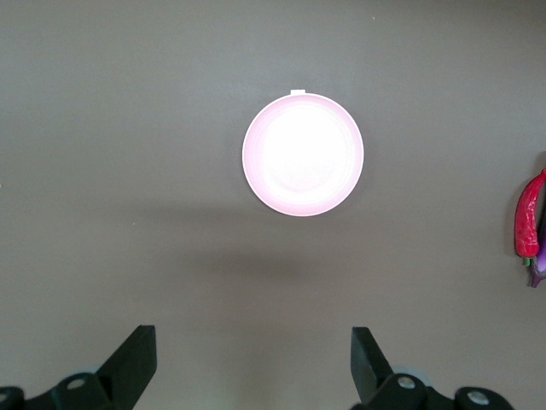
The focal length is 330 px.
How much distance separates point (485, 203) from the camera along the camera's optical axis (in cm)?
59.0

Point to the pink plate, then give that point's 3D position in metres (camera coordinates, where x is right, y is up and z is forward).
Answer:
(303, 155), at (0.046, 0.088, 0.553)

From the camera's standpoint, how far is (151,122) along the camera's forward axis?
53.8 cm

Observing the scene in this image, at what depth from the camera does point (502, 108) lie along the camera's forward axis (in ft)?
1.832

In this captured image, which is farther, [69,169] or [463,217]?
[463,217]

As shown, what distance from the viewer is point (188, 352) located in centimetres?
62.1

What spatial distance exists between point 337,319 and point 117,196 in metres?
0.452

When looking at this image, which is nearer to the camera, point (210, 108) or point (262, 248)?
point (210, 108)

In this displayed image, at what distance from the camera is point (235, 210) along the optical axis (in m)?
0.572

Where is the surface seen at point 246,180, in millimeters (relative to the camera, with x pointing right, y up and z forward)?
(-49, 48, 562)

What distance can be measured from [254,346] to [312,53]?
528 millimetres

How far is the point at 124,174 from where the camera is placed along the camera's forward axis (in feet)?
1.811

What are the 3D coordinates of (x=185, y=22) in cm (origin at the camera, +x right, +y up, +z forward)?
(-14.0, 29.0, 51.1)

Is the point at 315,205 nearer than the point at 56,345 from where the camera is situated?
Yes

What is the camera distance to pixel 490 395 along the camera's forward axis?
0.308 ft

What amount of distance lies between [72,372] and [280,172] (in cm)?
54.1

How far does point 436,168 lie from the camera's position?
1.882 feet

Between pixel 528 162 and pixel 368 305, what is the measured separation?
0.381 m
